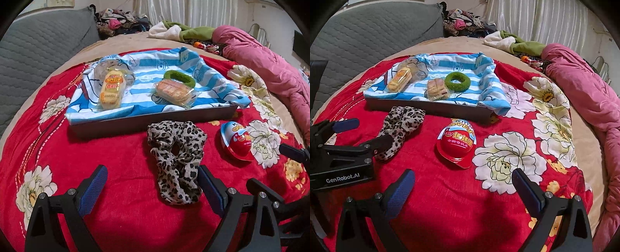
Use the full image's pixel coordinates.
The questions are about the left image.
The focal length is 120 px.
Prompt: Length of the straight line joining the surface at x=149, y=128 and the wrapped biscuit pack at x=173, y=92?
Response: roughly 0.087 m

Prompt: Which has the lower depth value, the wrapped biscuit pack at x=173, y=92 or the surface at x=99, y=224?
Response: the surface at x=99, y=224

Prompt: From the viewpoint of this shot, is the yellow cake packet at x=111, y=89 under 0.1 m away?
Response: no

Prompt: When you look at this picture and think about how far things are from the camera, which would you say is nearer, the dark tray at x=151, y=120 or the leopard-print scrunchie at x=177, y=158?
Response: the leopard-print scrunchie

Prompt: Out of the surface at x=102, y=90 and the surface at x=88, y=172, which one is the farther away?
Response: the surface at x=102, y=90

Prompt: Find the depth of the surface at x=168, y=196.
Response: roughly 0.111 m

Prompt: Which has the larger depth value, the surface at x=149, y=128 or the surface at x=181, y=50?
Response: the surface at x=181, y=50

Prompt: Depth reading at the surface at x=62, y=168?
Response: roughly 0.138 m

